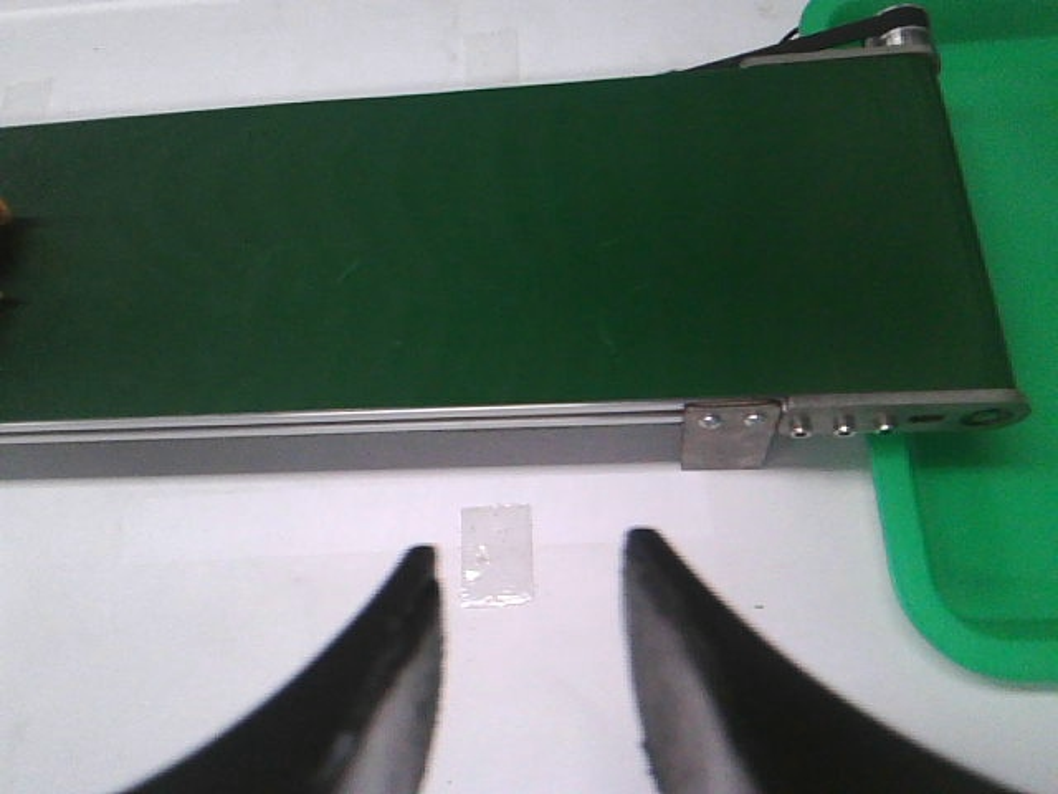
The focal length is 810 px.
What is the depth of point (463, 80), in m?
0.46
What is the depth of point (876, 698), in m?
0.31
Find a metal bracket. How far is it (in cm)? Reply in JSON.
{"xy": [729, 434], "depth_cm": 31.1}
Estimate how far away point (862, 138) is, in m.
0.33
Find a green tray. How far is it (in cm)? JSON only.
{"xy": [967, 503], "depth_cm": 32.9}
